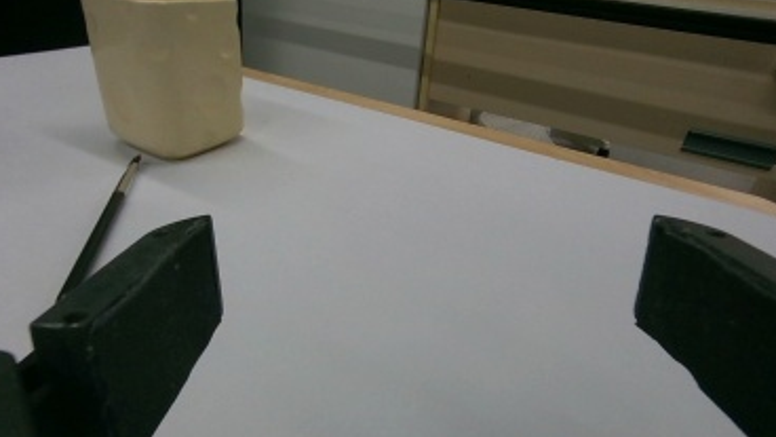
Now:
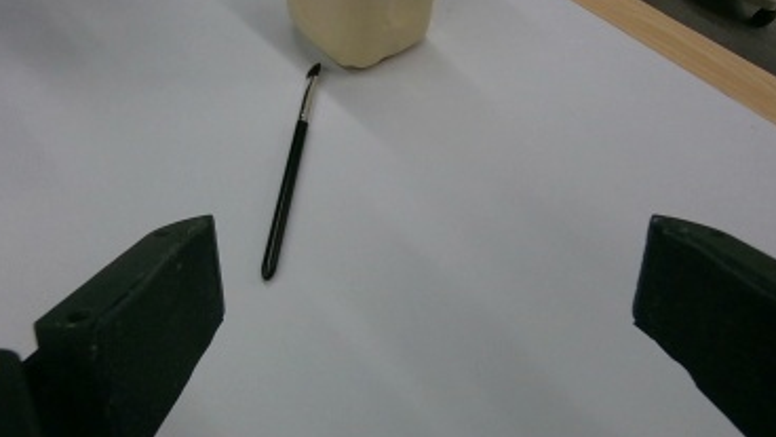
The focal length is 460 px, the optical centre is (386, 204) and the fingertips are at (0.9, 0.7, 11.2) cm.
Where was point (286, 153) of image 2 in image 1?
[97, 218]
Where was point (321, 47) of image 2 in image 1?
[142, 147]
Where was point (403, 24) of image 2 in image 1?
[214, 113]
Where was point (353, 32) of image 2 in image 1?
[168, 124]
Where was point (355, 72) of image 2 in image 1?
[176, 162]
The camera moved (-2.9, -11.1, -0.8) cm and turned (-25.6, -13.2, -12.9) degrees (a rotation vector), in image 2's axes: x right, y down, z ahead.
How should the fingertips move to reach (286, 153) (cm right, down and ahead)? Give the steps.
In image 1: (97, 218)
Lens distortion: small
Corrected for the turn = (97, 218) rotated by (25.6, 13.2, 12.9) degrees = (232, -44)
Disparity in y = -44 - 153 = -197 px
Pixels from centre = -44 - 204 = -248 px
Depth = (focal length * move down - pixels from centre * move ahead) / disparity = (460 * (-11.1) - (-248) * (-0.8)) / (-197) = (-5106 - 198.4) / (-197) = -5304.4 / (-197) = 26.9 cm
Right of the camera = (x - centre x) * depth / focal length = (286 - 386) * 26.9 / 460 = -5.8 cm
Down from the camera = (y - centre y) * depth / focal length = (153 - 204) * 26.9 / 460 = -3.0 cm
Offset = (right, down, depth) - fingertips = (-5.8, -3.0, 26.9) - (0.9, 0.7, 11.2) = (-6.7, -3.7, 15.7) cm
Between the fingers? no
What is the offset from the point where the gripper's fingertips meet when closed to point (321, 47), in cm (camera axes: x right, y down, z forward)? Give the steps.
In image 1: (142, 147)
Lens distortion: small
Corrected for the turn = (142, 147) rotated by (25.6, 13.2, 12.9) degrees = (277, -123)
Disparity in y = -123 - 47 = -170 px
Pixels from centre = -123 - 204 = -327 px
Depth = (focal length * move down - pixels from centre * move ahead) / disparity = (460 * (-11.1) - (-327) * (-0.8)) / (-170) = (-5106 - 261.6) / (-170) = -5367.6 / (-170) = 31.6 cm
Right of the camera = (x - centre x) * depth / focal length = (321 - 386) * 31.6 / 460 = -4.5 cm
Down from the camera = (y - centre y) * depth / focal length = (47 - 204) * 31.6 / 460 = -10.8 cm
Offset = (right, down, depth) - fingertips = (-4.5, -10.8, 31.6) - (0.9, 0.7, 11.2) = (-5.4, -11.5, 20.4) cm
Between the fingers? no
